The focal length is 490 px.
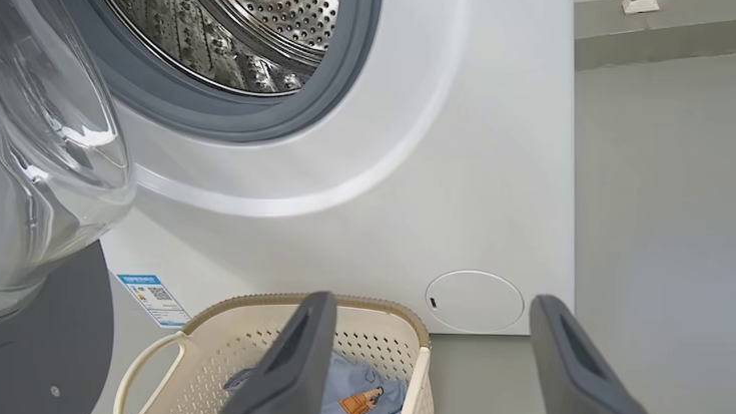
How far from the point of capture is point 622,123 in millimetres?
859

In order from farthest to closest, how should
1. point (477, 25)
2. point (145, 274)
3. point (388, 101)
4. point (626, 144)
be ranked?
point (626, 144)
point (145, 274)
point (388, 101)
point (477, 25)

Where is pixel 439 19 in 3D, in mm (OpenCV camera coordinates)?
(51, -134, 358)

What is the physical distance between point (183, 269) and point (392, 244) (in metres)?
0.278

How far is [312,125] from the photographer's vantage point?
1.501 feet

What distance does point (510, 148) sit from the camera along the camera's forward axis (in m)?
0.389

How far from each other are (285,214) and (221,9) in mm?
314

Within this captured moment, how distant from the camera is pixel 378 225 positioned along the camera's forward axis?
48.3 centimetres

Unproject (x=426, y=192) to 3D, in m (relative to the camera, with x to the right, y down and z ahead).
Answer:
(0.052, -0.012, 0.442)

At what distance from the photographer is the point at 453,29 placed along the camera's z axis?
1.168ft

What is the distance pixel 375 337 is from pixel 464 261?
0.123 meters

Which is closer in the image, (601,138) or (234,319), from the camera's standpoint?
(234,319)

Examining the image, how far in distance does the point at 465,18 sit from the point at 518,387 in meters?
0.376

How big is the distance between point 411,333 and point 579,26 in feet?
2.910

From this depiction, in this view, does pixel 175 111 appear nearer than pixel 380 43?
No

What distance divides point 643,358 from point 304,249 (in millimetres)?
377

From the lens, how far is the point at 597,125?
874mm

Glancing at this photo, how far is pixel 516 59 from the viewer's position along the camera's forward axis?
1.125 ft

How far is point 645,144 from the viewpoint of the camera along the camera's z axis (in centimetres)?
79.0

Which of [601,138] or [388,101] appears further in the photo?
[601,138]

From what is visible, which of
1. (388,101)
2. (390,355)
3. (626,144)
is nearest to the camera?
(388,101)

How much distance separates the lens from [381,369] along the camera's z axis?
0.532 metres

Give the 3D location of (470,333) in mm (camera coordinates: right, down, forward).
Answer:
(117, 144, 555)
